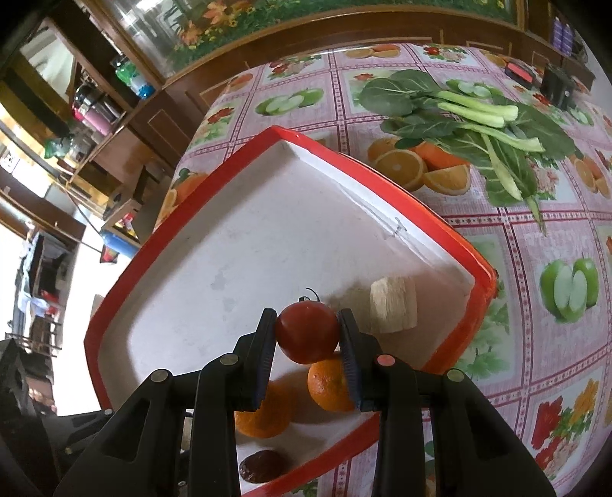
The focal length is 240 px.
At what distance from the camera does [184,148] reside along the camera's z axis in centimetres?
107.0

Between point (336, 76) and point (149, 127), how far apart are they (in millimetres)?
1084

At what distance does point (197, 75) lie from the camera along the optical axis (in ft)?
2.410

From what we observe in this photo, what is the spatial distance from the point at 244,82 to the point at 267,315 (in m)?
0.373

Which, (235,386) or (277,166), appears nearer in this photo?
(235,386)

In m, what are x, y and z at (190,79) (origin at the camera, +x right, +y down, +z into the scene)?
(-0.511, -0.791, 0.746)

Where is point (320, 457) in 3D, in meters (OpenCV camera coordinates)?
(0.009, 0.112, 0.094)

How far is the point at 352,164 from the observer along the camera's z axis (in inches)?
5.46

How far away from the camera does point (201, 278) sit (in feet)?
0.557

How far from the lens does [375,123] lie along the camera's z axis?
189 millimetres

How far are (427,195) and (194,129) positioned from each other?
1273 mm

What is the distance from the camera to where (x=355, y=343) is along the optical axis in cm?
8.7

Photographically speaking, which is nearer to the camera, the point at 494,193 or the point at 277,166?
the point at 494,193

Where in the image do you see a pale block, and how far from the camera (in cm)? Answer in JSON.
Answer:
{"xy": [393, 306], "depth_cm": 10.4}

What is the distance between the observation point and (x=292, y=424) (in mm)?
114

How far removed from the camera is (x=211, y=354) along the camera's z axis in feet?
0.473

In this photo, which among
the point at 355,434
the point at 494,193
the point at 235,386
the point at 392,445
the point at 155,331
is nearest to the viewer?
the point at 392,445

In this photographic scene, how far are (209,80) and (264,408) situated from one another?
1174 millimetres

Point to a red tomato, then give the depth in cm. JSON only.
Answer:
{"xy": [308, 332], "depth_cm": 10.2}
